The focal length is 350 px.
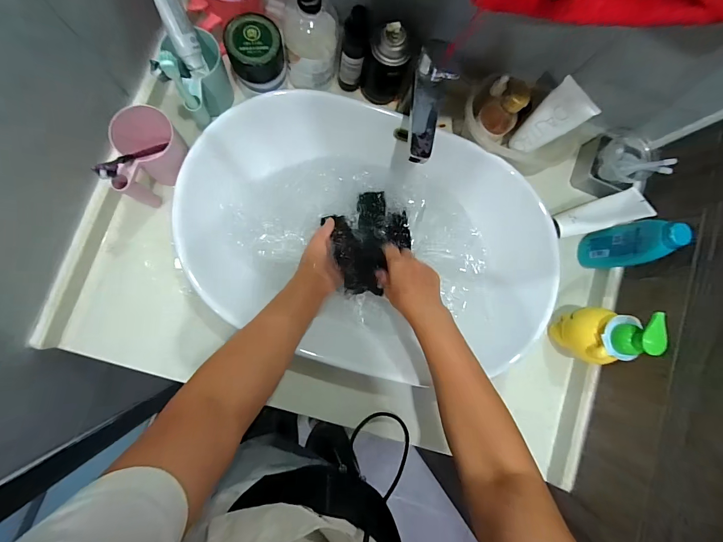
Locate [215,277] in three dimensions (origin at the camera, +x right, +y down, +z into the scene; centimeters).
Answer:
(-21.6, 1.0, 51.2)

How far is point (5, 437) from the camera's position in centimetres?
48.3

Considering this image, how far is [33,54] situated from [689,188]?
2.816 ft

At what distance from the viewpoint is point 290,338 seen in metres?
0.42

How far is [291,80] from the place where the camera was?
56.7cm

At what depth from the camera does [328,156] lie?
0.60 metres

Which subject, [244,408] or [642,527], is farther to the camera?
[642,527]

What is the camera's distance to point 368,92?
592mm

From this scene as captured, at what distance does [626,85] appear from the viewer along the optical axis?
0.55 meters

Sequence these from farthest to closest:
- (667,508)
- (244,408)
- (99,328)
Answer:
1. (99,328)
2. (667,508)
3. (244,408)

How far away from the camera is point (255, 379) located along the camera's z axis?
1.184 ft

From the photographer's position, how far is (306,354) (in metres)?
0.50

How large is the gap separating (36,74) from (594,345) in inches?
30.24

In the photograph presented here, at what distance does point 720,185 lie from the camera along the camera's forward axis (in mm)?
479

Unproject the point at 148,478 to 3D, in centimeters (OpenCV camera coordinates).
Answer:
(-14.1, 13.7, 22.9)

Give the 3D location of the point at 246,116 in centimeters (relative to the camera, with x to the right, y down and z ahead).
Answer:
(-17.1, -23.0, 51.5)

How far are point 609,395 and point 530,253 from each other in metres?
0.25

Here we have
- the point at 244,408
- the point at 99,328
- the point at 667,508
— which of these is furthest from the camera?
the point at 99,328

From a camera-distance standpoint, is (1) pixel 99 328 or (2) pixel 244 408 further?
(1) pixel 99 328

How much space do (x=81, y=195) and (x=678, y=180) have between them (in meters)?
0.88

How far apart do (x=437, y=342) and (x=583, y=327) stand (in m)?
0.27

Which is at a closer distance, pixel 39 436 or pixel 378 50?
pixel 378 50

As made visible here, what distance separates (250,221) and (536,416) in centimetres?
59.0
